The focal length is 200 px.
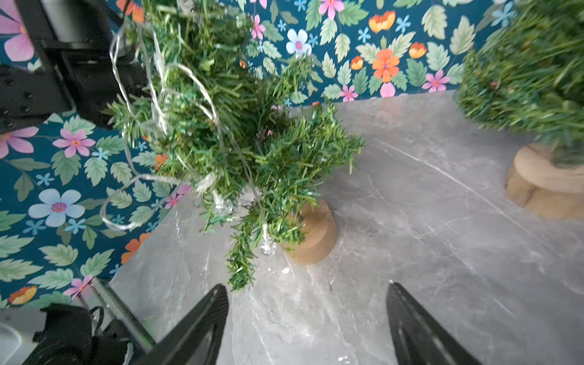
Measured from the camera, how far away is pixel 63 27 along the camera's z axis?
21.0cm

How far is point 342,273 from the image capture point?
0.329 m

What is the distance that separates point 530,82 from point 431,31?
38.4 centimetres

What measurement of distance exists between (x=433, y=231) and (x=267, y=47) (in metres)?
0.685

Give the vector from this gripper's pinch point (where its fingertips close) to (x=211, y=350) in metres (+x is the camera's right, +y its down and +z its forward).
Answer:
(-0.037, 0.015, -0.012)

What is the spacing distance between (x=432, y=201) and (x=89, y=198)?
82.1cm

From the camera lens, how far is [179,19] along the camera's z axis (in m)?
0.139

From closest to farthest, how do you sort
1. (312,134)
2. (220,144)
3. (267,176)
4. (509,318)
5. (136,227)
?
(220,144) < (267,176) < (312,134) < (509,318) < (136,227)

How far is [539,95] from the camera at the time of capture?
17.3 centimetres

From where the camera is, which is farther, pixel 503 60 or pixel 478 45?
pixel 478 45

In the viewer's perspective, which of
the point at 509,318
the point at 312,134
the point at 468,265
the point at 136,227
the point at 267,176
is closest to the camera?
the point at 267,176

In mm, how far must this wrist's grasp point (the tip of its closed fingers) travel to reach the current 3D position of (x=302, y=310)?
264

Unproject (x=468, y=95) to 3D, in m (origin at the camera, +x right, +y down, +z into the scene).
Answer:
(0.179, -0.083, 0.219)

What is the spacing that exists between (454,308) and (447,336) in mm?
260

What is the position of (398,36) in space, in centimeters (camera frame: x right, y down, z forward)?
(23.6, -32.0, 49.8)

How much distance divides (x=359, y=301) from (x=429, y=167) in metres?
0.264

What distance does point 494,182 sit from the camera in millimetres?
330

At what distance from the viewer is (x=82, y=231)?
0.545 m

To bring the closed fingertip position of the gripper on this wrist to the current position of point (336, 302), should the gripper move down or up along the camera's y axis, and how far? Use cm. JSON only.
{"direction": "down", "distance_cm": 12.4}

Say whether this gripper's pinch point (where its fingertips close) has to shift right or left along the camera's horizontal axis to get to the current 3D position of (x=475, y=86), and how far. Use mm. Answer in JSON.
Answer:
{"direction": "right", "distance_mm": 177}

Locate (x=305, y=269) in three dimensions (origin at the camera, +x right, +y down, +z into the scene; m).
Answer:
(0.007, 0.149, 0.357)

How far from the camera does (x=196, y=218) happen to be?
564 mm

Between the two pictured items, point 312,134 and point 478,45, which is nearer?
point 312,134

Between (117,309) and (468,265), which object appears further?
(117,309)

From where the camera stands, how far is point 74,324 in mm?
315

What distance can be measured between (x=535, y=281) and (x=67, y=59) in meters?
0.579

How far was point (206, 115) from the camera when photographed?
5.77 inches
